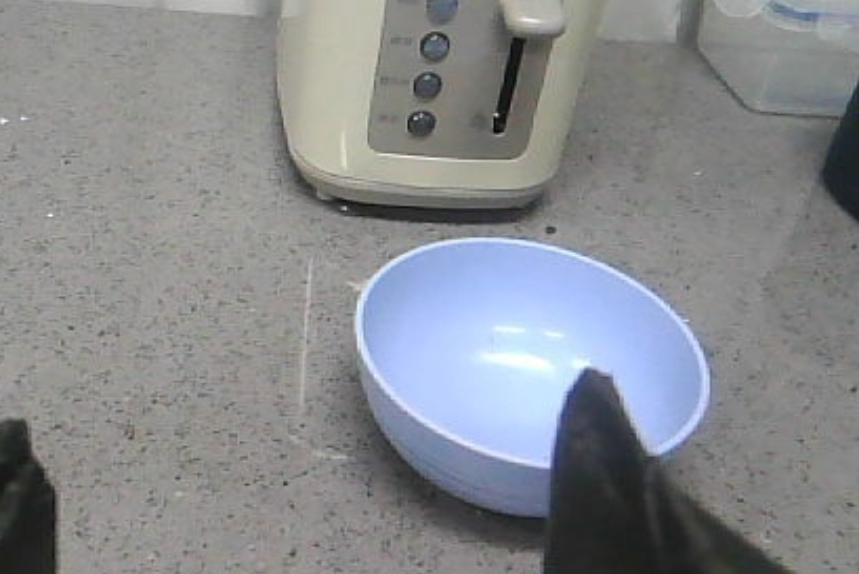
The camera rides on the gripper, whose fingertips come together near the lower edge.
Q1. Robot self-check: advance 10 cm in gripper direction; still short of the blue bowl seen at column 479, row 329? Yes or no?
A1. Yes

Q2. Estimate the left/right move needed to align the gripper with the blue bowl seen at column 479, row 329.
A2. 7.3 cm right

